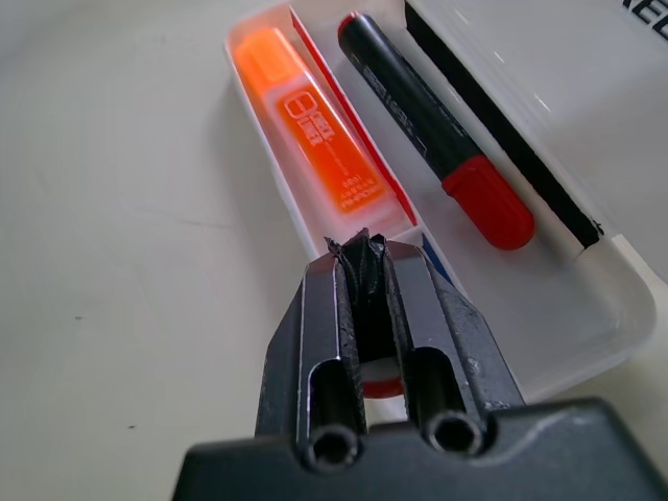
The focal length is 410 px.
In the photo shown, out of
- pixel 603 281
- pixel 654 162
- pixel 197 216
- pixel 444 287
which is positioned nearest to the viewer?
pixel 444 287

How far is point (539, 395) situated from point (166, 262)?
0.140 meters

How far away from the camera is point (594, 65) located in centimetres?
12.9

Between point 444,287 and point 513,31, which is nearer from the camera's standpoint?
point 444,287

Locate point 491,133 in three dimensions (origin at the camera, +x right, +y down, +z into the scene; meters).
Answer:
(0.064, -0.046, 0.160)

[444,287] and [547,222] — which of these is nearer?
[444,287]

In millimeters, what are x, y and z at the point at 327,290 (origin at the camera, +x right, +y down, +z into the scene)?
(0, 8, 79)

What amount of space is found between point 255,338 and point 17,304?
0.099 meters

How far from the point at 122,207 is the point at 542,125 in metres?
0.168

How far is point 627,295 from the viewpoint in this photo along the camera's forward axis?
133mm

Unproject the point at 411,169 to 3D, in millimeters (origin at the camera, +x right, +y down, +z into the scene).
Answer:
(34, -32, 165)

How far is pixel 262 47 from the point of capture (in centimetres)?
18.4

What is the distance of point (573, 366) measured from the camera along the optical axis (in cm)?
12.9

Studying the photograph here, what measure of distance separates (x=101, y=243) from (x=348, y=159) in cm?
10.7

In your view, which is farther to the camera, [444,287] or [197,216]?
[197,216]

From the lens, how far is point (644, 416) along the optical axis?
0.122 meters

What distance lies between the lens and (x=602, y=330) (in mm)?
133

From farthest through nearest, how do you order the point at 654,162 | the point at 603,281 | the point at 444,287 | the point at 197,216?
the point at 197,216, the point at 603,281, the point at 654,162, the point at 444,287

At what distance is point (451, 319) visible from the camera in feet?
0.225

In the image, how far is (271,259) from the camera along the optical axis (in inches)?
6.25

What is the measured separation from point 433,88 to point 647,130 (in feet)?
0.277

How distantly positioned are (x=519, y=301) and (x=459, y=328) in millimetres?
84

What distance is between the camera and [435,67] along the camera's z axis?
181mm
